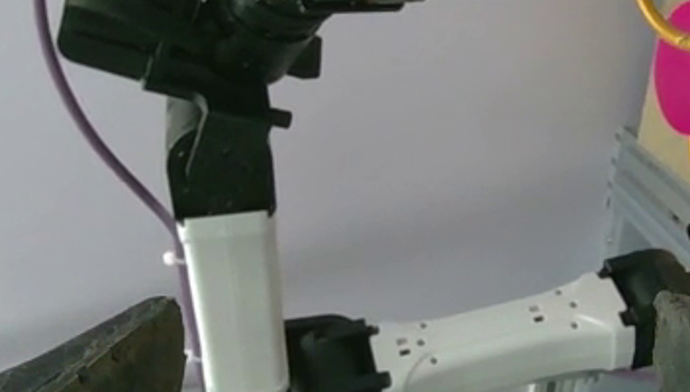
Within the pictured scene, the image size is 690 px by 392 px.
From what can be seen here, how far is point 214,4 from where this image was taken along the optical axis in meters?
0.42

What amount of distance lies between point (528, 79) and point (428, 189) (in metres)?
0.16

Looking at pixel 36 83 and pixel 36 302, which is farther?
pixel 36 302

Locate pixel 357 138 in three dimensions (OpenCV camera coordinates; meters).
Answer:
(0.015, -0.060, 0.878)

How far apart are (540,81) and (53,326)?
22.38 inches

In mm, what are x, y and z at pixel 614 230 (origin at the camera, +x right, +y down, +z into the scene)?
(312, 39, 962)

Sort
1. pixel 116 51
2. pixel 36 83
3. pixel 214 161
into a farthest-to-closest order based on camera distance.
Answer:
1. pixel 36 83
2. pixel 214 161
3. pixel 116 51

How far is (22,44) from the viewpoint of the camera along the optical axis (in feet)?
2.59

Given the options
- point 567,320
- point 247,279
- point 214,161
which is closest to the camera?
point 214,161

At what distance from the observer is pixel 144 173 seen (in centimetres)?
85.6

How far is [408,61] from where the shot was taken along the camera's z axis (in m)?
0.85

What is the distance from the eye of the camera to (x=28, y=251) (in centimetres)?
87.9

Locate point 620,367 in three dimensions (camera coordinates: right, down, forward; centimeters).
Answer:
(21.1, 13.1, 64.0)

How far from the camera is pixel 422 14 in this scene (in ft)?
2.72

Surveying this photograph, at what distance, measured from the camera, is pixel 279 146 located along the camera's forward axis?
869mm

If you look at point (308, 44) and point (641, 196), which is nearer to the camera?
point (308, 44)

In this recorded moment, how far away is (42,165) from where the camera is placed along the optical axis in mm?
841

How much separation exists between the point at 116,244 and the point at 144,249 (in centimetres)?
2.8

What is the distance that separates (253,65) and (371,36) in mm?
408

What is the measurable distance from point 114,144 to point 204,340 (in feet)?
1.15

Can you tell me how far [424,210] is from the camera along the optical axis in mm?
928

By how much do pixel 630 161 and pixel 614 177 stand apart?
4.0 centimetres

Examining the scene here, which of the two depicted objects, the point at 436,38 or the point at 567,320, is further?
the point at 436,38
